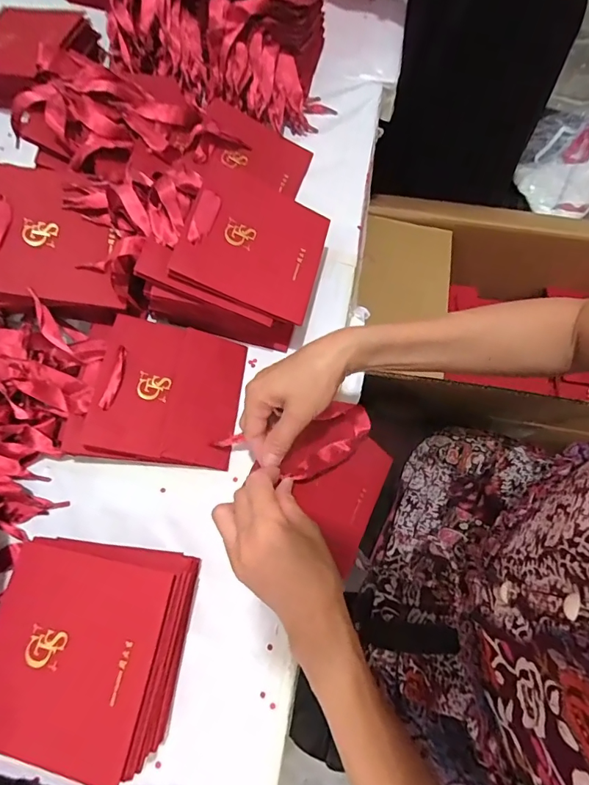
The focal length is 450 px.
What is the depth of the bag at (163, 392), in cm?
45.5
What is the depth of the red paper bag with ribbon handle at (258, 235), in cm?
46.1
